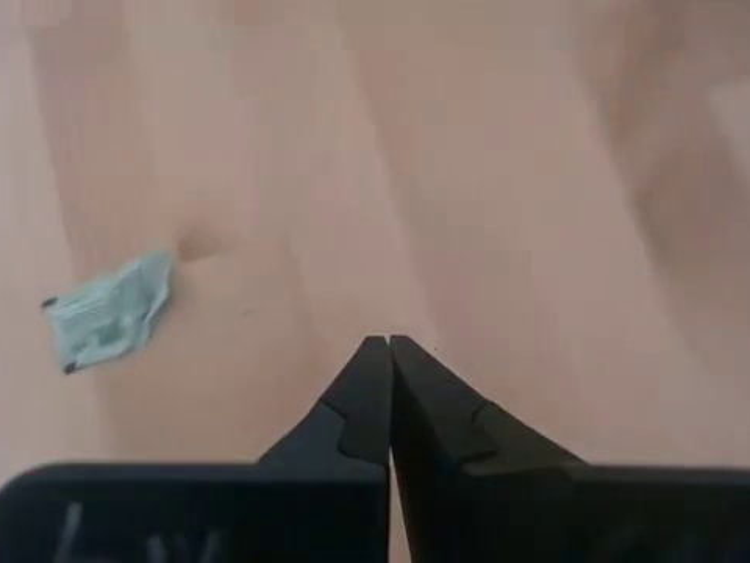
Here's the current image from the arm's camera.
How wide should I open the fingers to get around the small pale green paper packet? A rough figure will do. Tell me briefly.
Probably around 35 mm.
Check the length of the small pale green paper packet. A rough figure will do. Answer in a sentence.
I make the small pale green paper packet about 54 mm.
